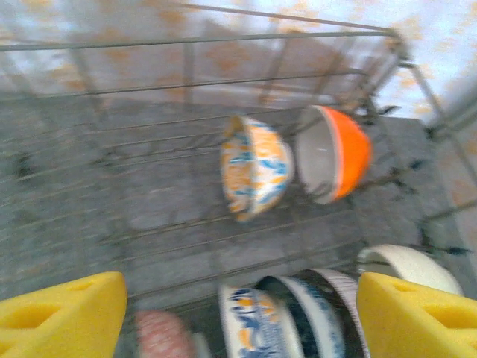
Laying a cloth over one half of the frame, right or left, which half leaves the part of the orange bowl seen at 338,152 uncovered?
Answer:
Left.
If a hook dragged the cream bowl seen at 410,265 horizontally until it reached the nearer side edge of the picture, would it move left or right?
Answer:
Right.
